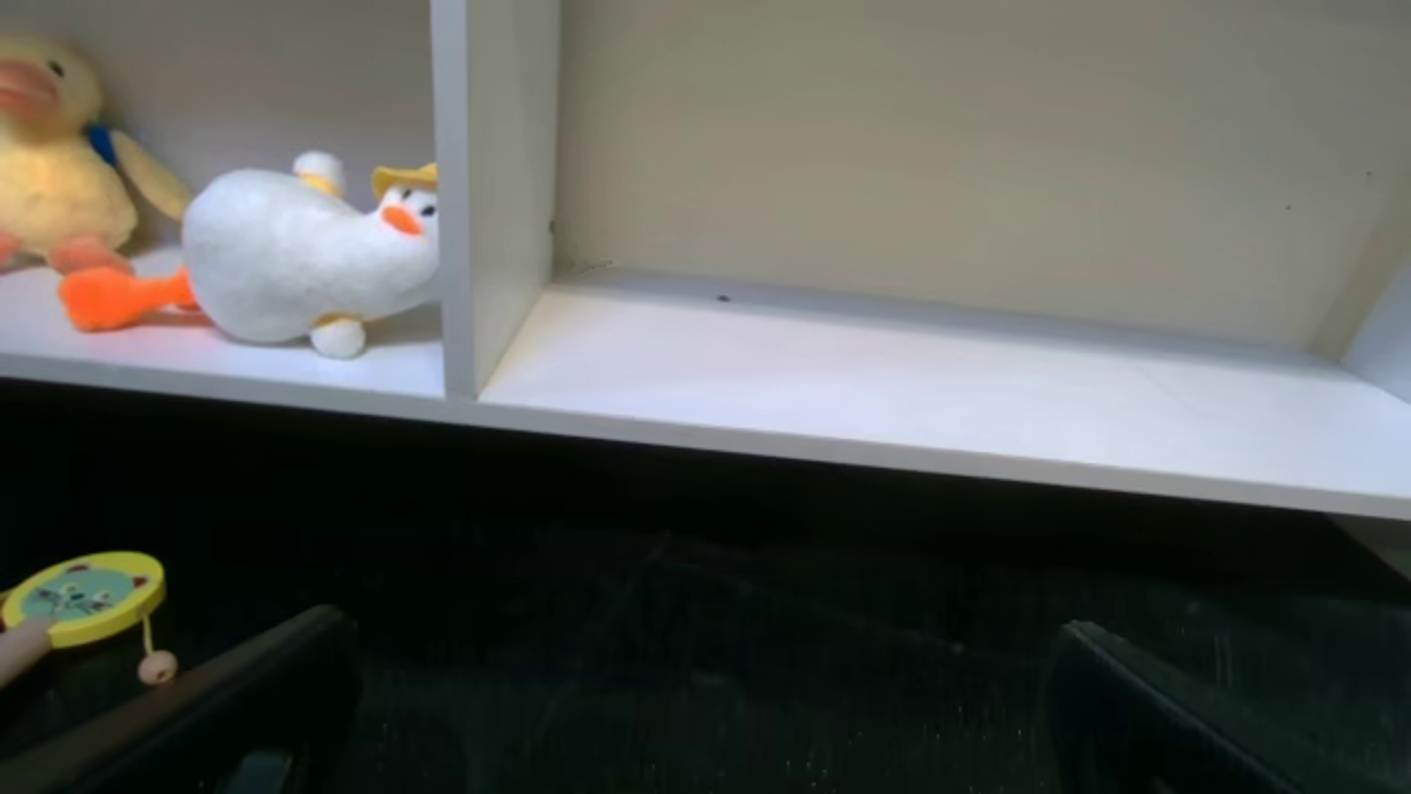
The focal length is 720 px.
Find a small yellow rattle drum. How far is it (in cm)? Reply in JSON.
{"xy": [91, 596], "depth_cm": 28.3}
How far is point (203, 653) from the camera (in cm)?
27.9
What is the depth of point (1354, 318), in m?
0.504
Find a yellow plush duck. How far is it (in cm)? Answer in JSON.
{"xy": [67, 201], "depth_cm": 34.8}
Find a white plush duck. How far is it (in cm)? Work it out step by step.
Location: (305, 267)
Edges: (243, 338), (259, 169)
Span in the image = √((259 - 243)² + (338 - 169)²) = 170 px
Actual span ≈ 7.4 cm
Distance from the camera = focal length × actual span / span in the image = 720 × 7.4 / 170 = 31.3 cm
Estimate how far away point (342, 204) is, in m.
0.313
